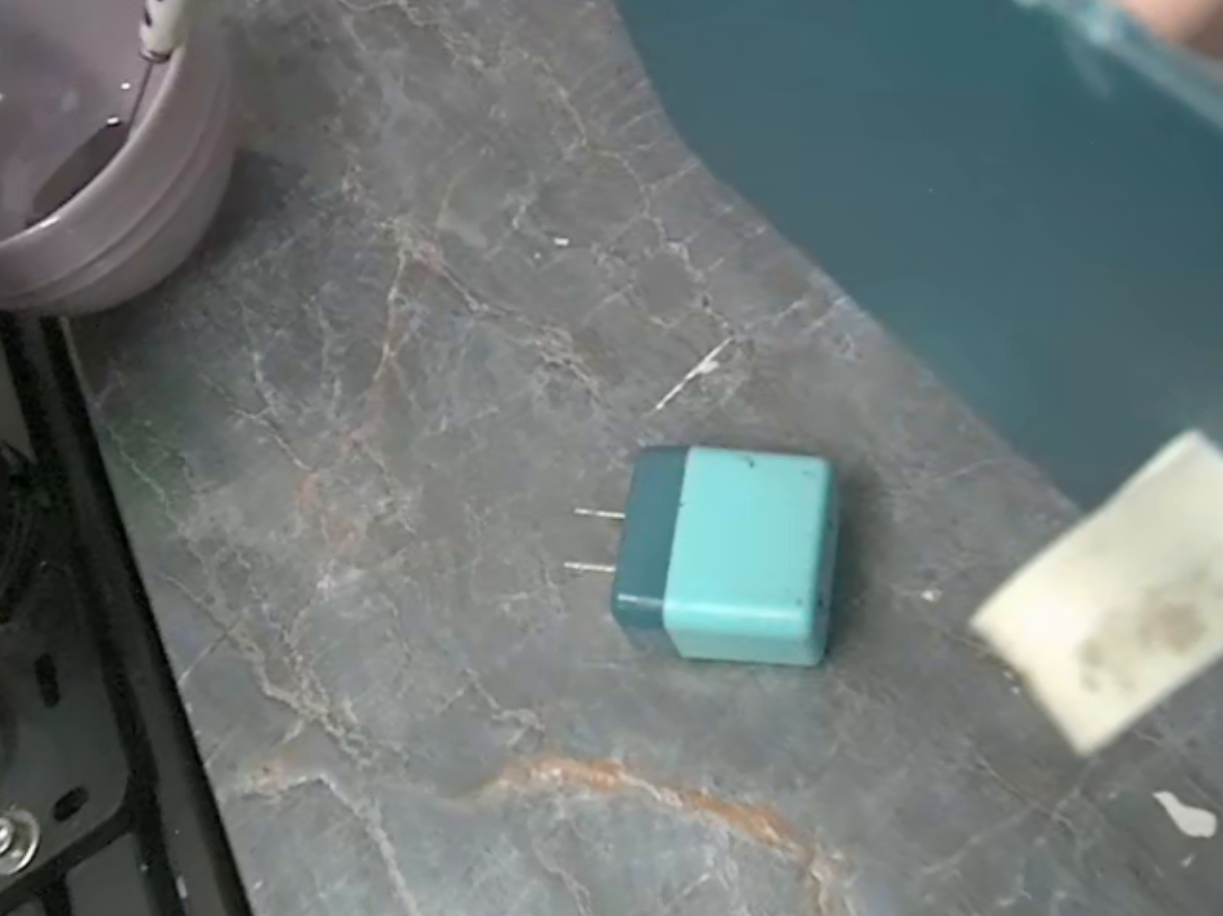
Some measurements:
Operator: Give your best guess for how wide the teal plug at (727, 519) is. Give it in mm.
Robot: approximately 46 mm
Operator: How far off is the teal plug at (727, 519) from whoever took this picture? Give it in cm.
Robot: approximately 27.8 cm
